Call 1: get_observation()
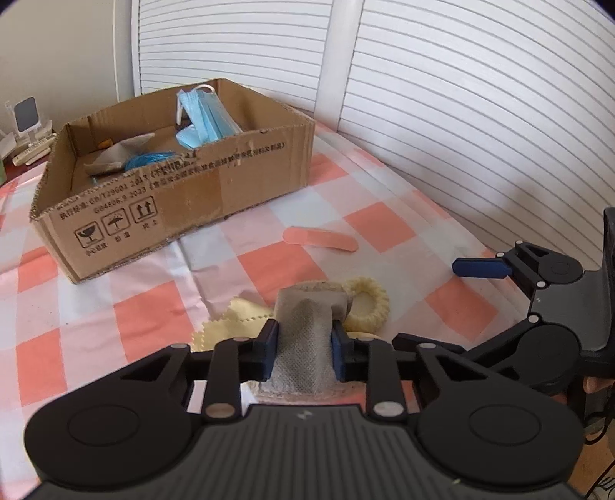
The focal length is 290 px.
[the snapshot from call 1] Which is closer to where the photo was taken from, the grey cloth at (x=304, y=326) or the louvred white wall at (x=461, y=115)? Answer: grey cloth
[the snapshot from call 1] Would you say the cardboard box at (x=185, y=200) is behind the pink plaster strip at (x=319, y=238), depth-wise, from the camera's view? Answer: No.
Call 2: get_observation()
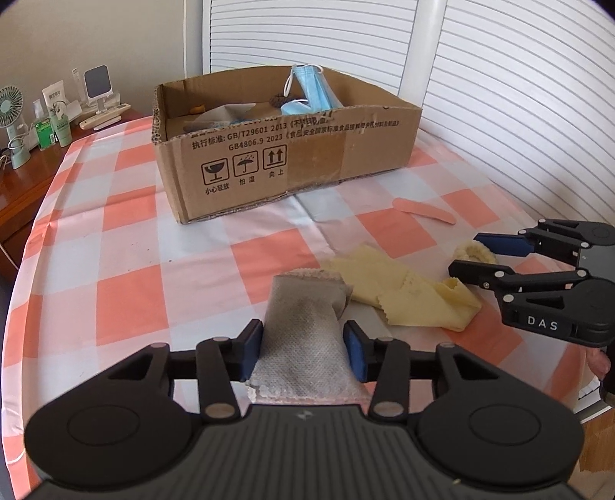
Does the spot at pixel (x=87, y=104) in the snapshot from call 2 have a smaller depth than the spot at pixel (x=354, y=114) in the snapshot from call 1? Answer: No.
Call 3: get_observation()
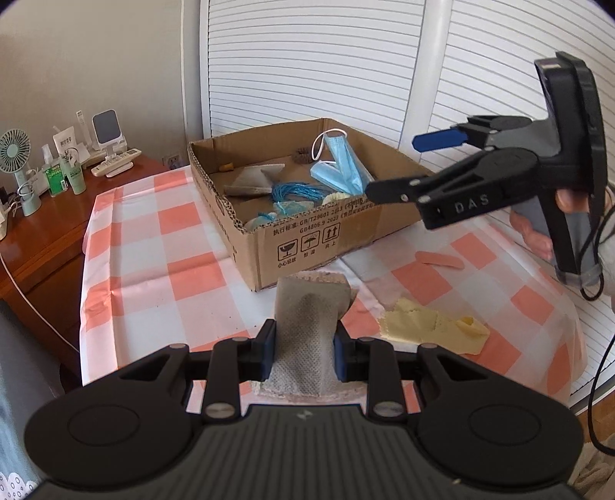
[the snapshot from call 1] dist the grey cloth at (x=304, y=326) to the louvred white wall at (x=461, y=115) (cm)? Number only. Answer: 39.3
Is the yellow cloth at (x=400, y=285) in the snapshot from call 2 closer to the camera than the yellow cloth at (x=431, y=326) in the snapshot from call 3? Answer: Yes.
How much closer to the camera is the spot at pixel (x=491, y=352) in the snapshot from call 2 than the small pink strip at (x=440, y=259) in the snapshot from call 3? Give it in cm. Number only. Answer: 16.8
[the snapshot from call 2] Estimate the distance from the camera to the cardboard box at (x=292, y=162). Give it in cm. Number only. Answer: 23.1
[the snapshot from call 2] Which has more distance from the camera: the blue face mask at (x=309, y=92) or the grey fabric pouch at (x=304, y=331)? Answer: blue face mask
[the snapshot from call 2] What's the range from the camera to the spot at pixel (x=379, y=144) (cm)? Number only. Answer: 26.0
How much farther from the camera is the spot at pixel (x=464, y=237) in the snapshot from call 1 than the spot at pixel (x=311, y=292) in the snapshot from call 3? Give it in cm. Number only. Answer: 13.7
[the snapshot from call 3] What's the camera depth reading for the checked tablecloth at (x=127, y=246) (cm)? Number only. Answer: 30.7
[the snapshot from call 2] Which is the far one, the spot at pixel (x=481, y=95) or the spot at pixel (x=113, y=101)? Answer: spot at pixel (x=113, y=101)
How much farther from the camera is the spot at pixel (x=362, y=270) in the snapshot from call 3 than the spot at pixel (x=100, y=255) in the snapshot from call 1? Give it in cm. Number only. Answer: 11.9
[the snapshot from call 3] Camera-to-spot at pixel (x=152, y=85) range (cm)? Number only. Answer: 72.7
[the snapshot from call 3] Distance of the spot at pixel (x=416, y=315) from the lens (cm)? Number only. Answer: 26.3
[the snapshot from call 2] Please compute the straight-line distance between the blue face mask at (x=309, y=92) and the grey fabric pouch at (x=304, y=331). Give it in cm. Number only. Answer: 25.8
